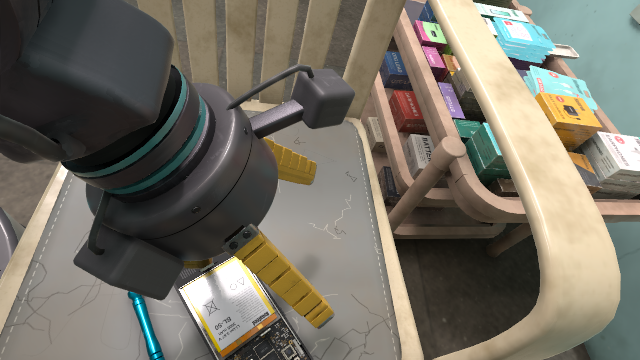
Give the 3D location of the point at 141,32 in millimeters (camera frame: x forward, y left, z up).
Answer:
(129, 68, 56)

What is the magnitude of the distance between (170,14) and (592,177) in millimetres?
663

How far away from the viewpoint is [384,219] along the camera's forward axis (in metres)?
0.459

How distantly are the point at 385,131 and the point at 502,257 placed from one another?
0.530m

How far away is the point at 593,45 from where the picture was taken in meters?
0.927

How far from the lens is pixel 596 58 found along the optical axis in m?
0.915

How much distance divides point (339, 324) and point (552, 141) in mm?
264

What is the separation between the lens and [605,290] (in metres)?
0.220

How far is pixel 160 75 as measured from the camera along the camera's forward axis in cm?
12.9

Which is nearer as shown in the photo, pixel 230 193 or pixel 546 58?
pixel 230 193

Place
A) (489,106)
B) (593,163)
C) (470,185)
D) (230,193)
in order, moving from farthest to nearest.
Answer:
(593,163)
(470,185)
(489,106)
(230,193)

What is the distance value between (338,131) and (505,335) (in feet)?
1.151

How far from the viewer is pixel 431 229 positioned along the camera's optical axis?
85.1 centimetres

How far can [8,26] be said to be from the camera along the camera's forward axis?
0.284ft

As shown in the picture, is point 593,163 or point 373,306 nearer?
point 373,306

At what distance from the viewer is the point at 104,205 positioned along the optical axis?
0.487 feet

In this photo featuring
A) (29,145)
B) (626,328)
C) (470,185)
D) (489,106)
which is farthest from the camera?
(626,328)

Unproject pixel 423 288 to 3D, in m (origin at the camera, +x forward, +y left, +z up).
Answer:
(0.865, -0.265, -0.277)

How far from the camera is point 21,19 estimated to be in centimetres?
8.7

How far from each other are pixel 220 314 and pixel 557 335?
0.283 m

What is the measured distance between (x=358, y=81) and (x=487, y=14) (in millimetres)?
489

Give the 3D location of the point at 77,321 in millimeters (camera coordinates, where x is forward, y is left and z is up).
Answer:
(316, 227, -132)

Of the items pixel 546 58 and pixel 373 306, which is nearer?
pixel 373 306
